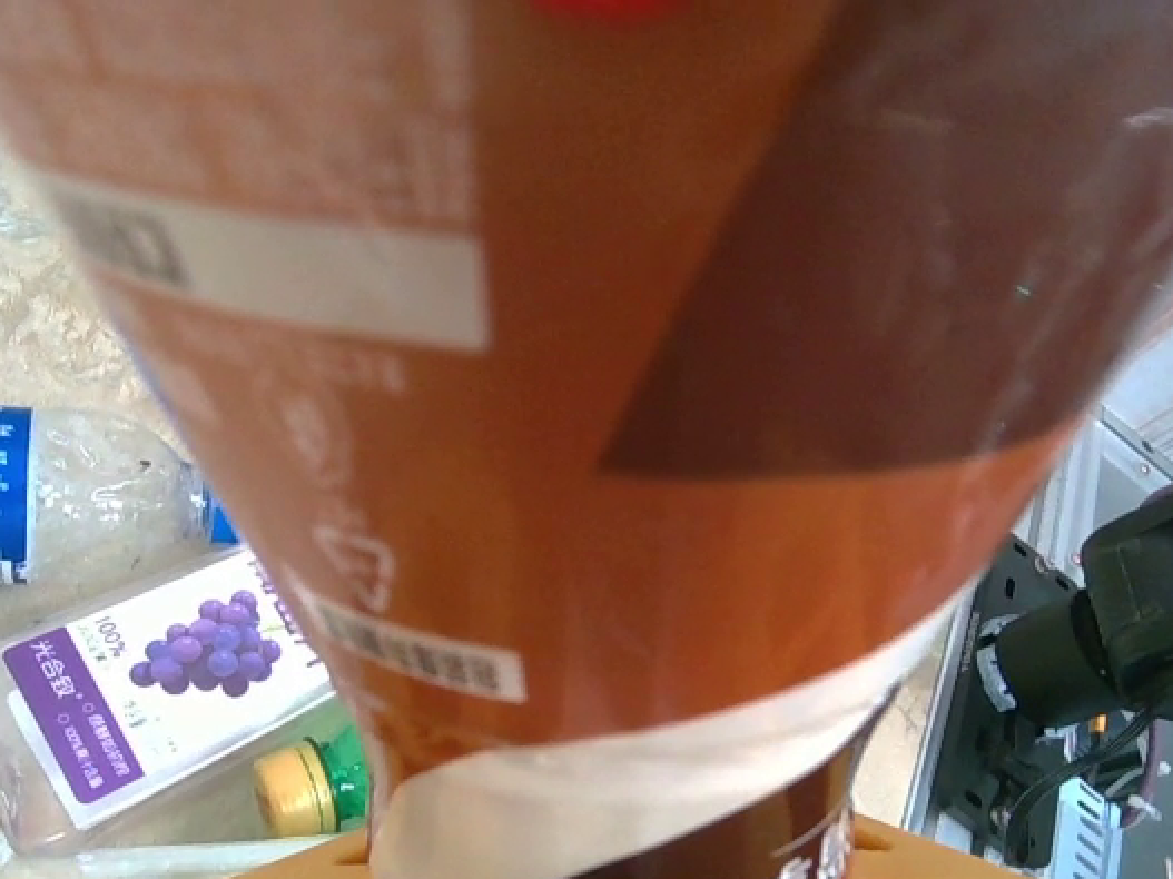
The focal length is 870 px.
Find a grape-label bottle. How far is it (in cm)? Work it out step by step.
Pixel: (99, 713)
Endpoints: (98, 602), (184, 791)
Size in pixels = sqrt((184 - 98)^2 + (791 - 602)^2) = 208 px
Real size ≈ 6.4 cm
Depth = focal length * real size / size in pixels = 870 * 6.4 / 208 = 26.8 cm
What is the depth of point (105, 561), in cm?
28.7
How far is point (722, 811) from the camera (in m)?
0.049
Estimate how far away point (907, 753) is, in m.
0.432
